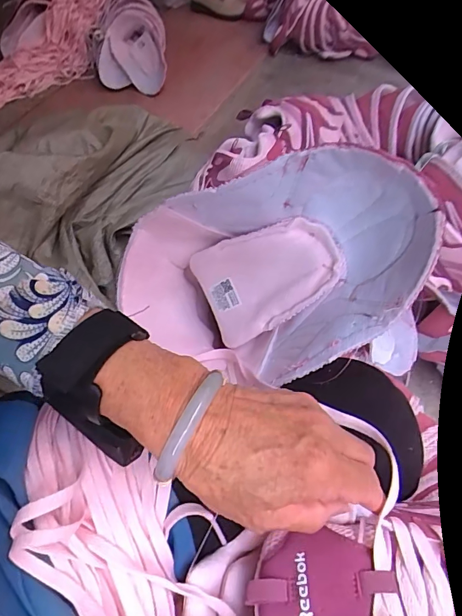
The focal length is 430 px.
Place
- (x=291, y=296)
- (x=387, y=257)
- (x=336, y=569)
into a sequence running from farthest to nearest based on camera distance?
(x=291, y=296)
(x=387, y=257)
(x=336, y=569)

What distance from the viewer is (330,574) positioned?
226 mm

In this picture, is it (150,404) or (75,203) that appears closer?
(150,404)

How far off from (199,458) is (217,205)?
0.166 meters

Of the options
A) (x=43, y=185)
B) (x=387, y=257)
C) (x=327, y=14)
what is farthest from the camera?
(x=327, y=14)

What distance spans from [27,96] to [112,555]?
4.683ft

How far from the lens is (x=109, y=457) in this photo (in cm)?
27.1

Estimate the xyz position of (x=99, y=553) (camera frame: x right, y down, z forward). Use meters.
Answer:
(-0.077, 0.143, 0.250)

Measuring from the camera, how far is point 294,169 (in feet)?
0.805

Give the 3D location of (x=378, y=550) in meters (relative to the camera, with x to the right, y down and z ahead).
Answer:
(0.079, 0.131, 0.230)

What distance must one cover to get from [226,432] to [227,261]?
0.159 m

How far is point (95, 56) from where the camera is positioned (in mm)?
1329

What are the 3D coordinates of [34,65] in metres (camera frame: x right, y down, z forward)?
(-0.622, -0.767, 1.350)

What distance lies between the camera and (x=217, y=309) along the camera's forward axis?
1.205ft

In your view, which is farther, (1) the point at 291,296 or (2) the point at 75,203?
(2) the point at 75,203

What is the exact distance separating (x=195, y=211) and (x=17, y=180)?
0.485 m

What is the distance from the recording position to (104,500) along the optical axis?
0.264 meters

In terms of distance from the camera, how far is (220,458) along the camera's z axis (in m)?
0.208

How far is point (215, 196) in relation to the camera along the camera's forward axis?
281 mm

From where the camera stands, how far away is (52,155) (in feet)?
2.237

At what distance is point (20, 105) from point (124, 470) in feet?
4.494

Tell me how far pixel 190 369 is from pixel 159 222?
5.54 inches

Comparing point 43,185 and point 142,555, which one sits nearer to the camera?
point 142,555
